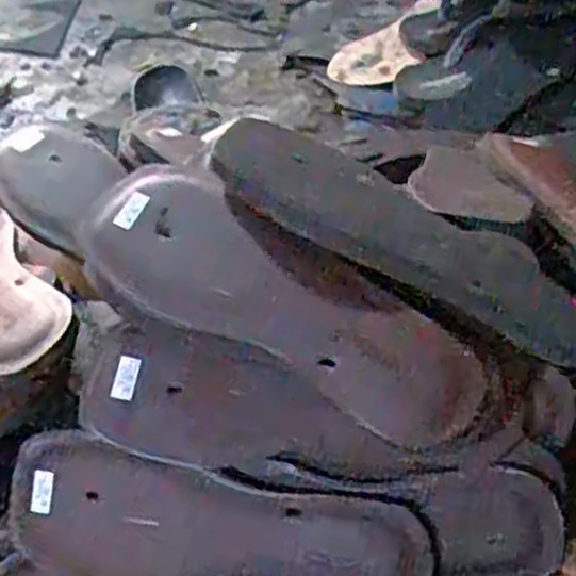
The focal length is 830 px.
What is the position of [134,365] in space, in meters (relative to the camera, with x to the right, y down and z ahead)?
(-0.088, 0.044, 0.494)

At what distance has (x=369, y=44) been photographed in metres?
1.001

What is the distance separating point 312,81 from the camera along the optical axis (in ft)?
3.089

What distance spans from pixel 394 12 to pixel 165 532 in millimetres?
764

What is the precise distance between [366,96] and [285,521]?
0.565m

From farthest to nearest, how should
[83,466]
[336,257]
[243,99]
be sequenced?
[243,99] > [83,466] > [336,257]

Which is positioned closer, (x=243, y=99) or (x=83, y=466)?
(x=83, y=466)

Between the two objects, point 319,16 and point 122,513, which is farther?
point 319,16

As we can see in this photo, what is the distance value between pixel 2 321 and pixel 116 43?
59.9 cm

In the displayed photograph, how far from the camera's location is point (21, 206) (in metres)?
0.622

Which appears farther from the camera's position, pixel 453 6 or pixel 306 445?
pixel 453 6

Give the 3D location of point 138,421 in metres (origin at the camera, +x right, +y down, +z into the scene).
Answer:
(-0.086, 0.076, 0.498)

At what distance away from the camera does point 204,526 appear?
495 millimetres

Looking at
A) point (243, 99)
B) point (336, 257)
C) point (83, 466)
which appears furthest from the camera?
point (243, 99)

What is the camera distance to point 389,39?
100.0 cm

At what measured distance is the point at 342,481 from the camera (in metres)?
0.500

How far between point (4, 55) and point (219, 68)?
27.3 centimetres

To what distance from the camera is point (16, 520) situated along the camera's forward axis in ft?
1.711

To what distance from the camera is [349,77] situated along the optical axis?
97.5cm

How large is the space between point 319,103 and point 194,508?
533 mm

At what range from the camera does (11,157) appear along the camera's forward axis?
0.650m

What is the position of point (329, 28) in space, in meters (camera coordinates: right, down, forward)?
(0.052, -0.326, 1.028)

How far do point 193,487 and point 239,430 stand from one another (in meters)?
0.040
